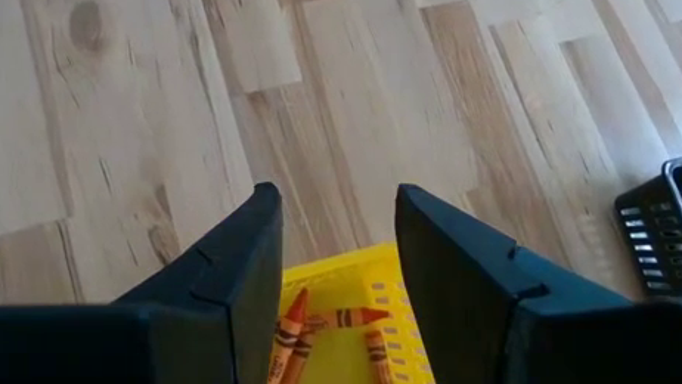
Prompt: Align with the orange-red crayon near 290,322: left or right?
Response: Left.

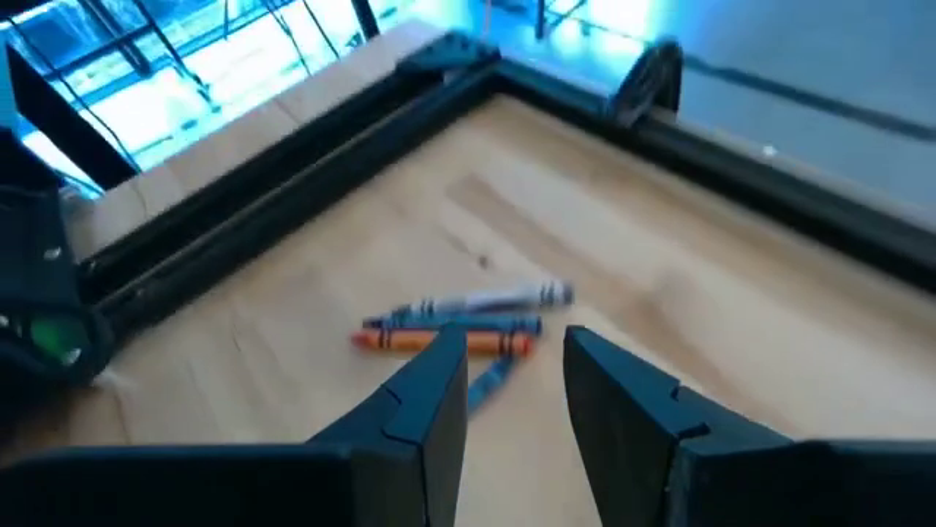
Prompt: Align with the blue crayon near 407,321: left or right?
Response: Left.

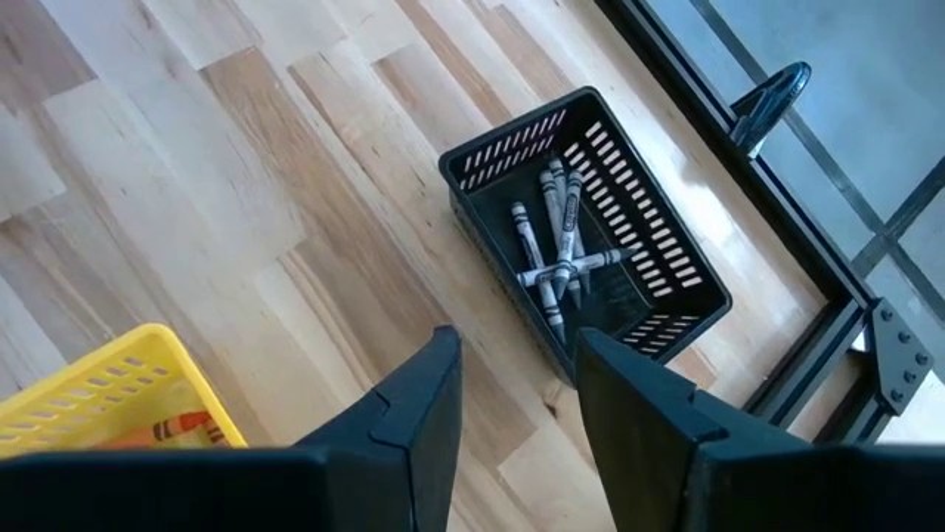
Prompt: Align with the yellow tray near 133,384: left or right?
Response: Left.

